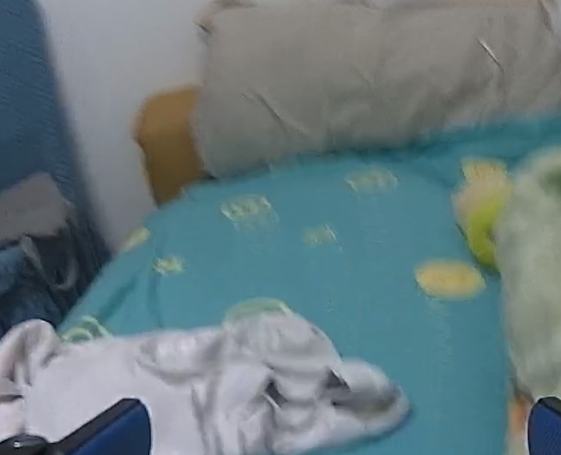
Where along the depth axis is the grey pillow located at (383, 75), counting from the camera? Answer: 105.9 centimeters, roughly.
Depth estimate for pixel (41, 404), please. Answer: Roughly 41.3 centimeters from the viewpoint.
How far off is pixel (3, 360) from the grey pillow located at (383, 75)? Answer: Best guess: 79.6 centimeters.
Next: pixel (426, 273) or pixel (36, 11), which is closer to the camera? Answer: Pixel (426, 273) is closest.
Does pixel (3, 360) or pixel (527, 110) sit farther from the camera? Answer: Pixel (527, 110) lies farther out.
Pixel (304, 204) vs pixel (512, 320), which is nearer the lens? Answer: Pixel (512, 320) is in front.
For the log: distance between pixel (36, 11) and pixel (527, 110)? Answer: approx 103.4 centimeters
